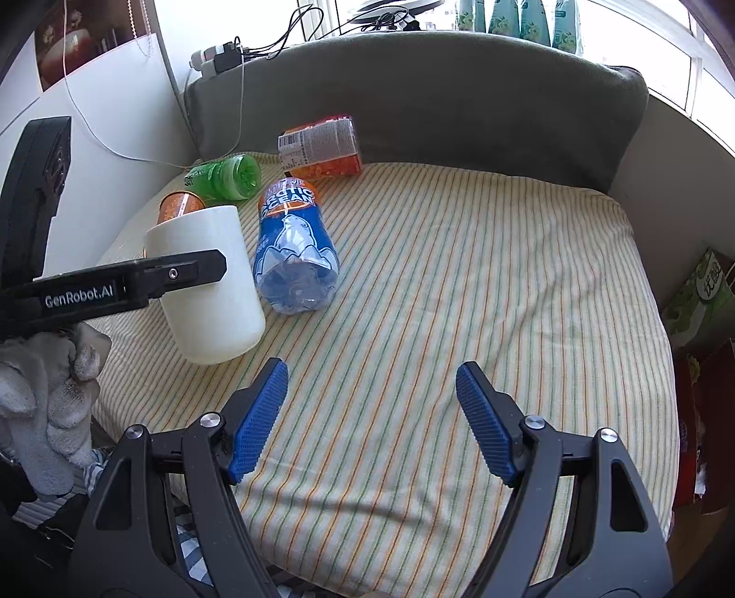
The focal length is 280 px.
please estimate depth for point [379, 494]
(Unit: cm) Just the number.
13.2
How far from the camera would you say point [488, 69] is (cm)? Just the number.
25.7
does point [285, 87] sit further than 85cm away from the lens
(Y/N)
N
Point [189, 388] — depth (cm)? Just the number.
18.8
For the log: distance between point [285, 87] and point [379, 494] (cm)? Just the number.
52.6
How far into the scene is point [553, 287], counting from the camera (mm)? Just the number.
206
